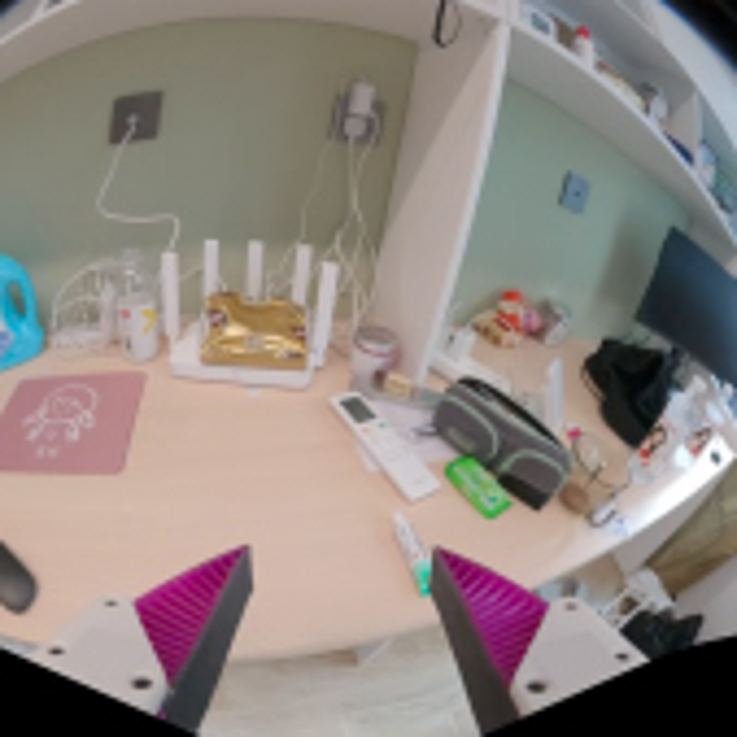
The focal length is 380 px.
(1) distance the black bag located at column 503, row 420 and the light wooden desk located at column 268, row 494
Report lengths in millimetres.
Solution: 294 mm
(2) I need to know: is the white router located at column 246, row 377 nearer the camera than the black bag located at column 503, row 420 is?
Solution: no
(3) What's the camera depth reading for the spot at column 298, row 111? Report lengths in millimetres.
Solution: 526 mm
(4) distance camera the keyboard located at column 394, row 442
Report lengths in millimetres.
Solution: 484 mm
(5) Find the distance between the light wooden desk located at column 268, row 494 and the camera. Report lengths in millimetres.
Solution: 399 mm
